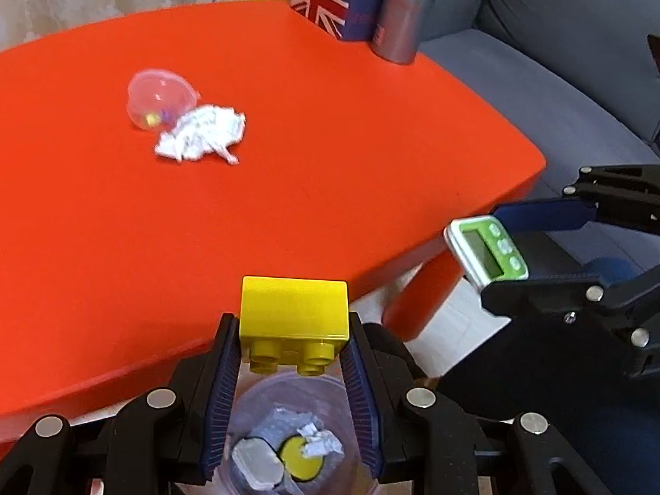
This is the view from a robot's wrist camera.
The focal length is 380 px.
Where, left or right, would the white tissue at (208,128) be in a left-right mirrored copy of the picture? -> Right
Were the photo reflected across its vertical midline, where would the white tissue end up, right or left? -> Right
